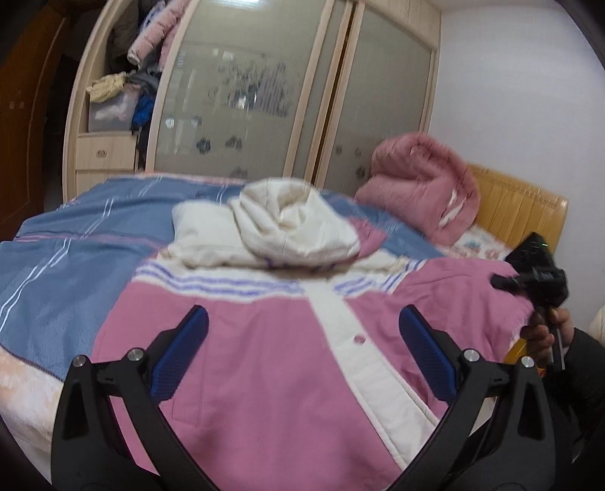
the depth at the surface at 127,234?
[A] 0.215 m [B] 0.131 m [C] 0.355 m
C

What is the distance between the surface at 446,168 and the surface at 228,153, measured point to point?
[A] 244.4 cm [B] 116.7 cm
B

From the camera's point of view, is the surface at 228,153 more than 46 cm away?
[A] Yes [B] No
A

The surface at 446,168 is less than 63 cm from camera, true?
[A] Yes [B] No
B

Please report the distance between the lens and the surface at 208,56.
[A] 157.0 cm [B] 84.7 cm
B

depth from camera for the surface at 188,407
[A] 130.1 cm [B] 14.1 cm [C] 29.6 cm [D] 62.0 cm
B

